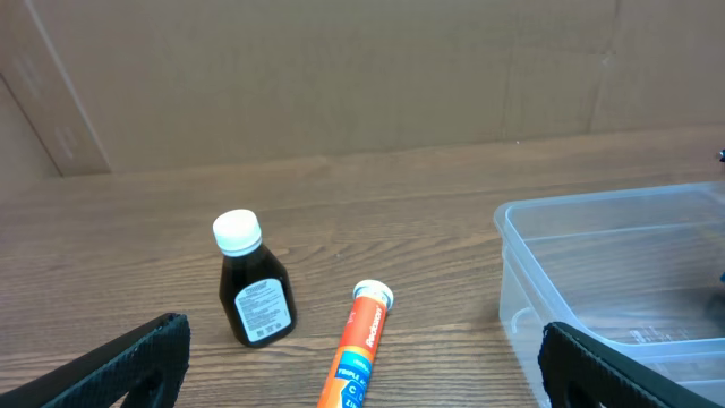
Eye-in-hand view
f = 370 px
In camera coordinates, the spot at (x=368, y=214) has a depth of 45 cm.
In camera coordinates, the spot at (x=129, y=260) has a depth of 41 cm.
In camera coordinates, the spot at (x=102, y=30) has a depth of 51 cm.
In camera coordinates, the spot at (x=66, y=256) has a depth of 43 cm.
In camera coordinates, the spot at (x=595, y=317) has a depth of 29 cm.
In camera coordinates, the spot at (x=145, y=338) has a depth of 8 cm.
